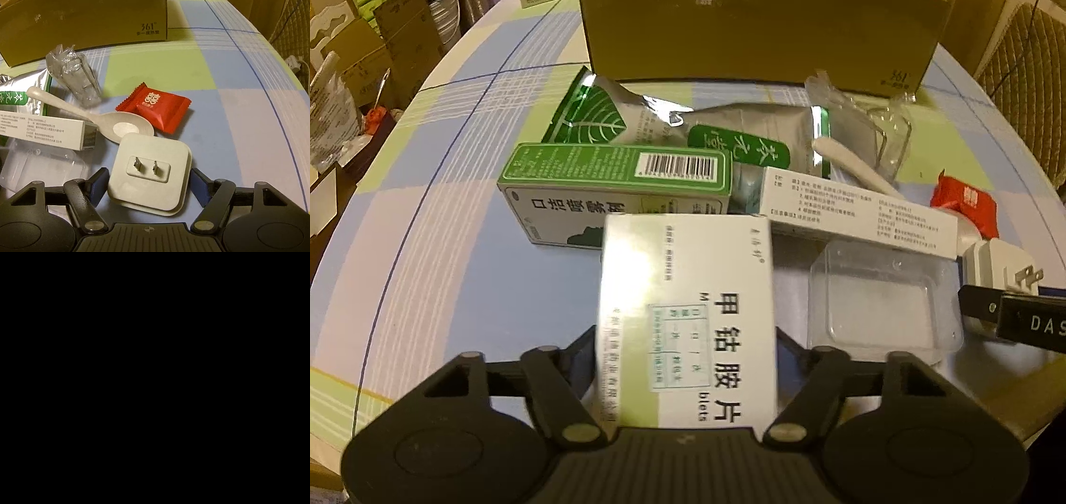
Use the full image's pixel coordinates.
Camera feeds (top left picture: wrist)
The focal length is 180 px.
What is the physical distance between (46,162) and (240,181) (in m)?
0.21

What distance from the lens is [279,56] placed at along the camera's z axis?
284 mm

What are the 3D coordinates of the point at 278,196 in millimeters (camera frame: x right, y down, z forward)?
(58, 33, 69)

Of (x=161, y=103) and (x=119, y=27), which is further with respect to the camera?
(x=119, y=27)

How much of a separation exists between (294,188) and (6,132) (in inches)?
12.70

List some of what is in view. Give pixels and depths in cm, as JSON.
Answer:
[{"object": "cardboard box", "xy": [84, 14], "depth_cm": 24.3}, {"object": "long white carton", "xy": [42, 129], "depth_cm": 15.3}]

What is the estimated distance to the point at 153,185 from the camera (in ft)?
0.39

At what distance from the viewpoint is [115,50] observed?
0.30 meters

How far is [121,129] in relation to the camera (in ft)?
0.64

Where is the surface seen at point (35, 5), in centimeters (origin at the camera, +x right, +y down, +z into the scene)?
(-19.0, -19.3, 20.6)

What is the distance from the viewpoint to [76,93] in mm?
211

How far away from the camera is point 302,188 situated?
156 mm

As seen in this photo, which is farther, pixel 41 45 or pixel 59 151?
pixel 41 45

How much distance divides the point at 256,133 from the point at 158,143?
0.13 metres

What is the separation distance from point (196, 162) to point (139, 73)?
5.97 inches

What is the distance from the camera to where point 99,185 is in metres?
0.11

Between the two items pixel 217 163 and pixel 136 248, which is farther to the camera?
pixel 217 163

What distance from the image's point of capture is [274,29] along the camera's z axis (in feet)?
2.44
